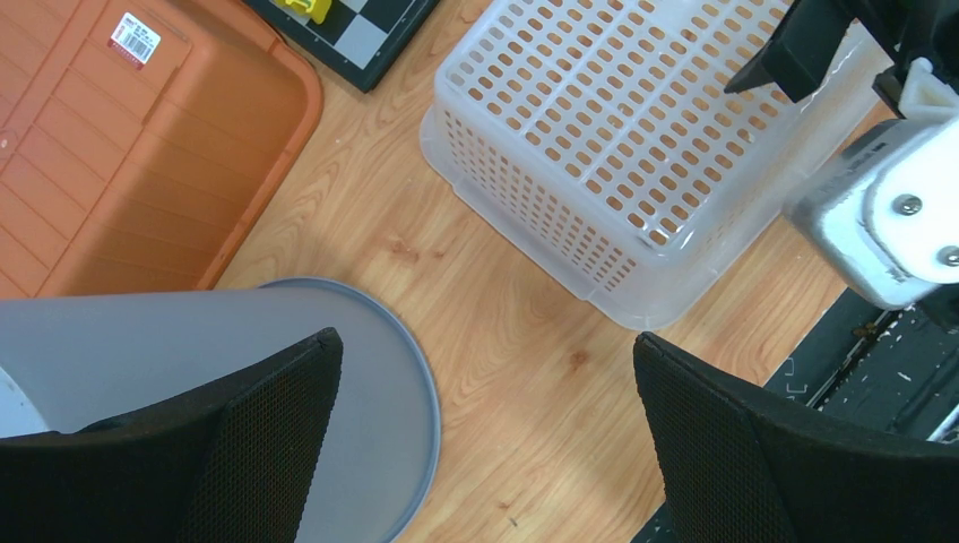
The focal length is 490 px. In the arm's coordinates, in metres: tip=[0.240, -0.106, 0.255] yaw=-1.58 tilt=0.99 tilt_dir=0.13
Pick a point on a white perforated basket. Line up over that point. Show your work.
White perforated basket: at (630, 170)
Going straight down, the gripper lands at: (551, 332)
Gap right in the picture ≈ 0.054 m
Gap up in the picture ≈ 0.097 m
Picture right, in the arm's axes = (cos(yaw), sin(yaw)) = (cos(-1.58), sin(-1.58)) = (-0.009, -1.000)
Picture up, in the arm's axes = (-sin(yaw), cos(yaw)) = (1.000, -0.009)
Move = gap right × picture right + gap up × picture up = 0.054 × (-0.009, -1.000) + 0.097 × (1.000, -0.009) = (0.097, -0.055) m
Target = tip + move = (0.240, -0.106) + (0.097, -0.055) = (0.337, -0.161) m
Length of the move = √(0.097² + (-0.055)²) = 0.112 m
Already lined up (within 0.02 m)? 0.112 ≥ 0.02, so no
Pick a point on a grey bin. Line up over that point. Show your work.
Grey bin: at (101, 353)
Going straight down, the gripper lands at: (551, 332)
Gap right in the picture ≈ -0.150 m
Gap up in the picture ≈ -0.009 m
Picture right, in the arm's axes = (cos(yaw), sin(yaw)) = (cos(-1.58), sin(-1.58)) = (-0.009, -1.000)
Picture up, in the arm's axes = (-sin(yaw), cos(yaw)) = (1.000, -0.009)
Move = gap right × picture right + gap up × picture up = -0.150 × (-0.009, -1.000) + (-0.009) × (1.000, -0.009) = (-0.008, 0.150) m
Target = tip + move = (0.240, -0.106) + (-0.008, 0.150) = (0.232, 0.044) m
Length of the move = √((-0.008)² + 0.150²) = 0.150 m
Already lined up (within 0.02 m)? 0.150 ≥ 0.02, so no
